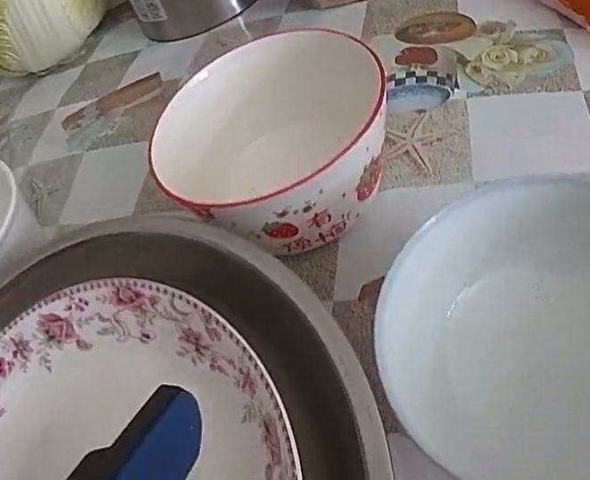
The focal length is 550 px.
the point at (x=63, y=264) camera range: 239 millimetres
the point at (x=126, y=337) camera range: 222 millimetres
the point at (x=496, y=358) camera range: 189 millimetres
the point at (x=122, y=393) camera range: 219 millimetres
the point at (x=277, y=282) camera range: 189 millimetres
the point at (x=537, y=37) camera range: 303 millimetres
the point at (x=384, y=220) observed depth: 262 millimetres
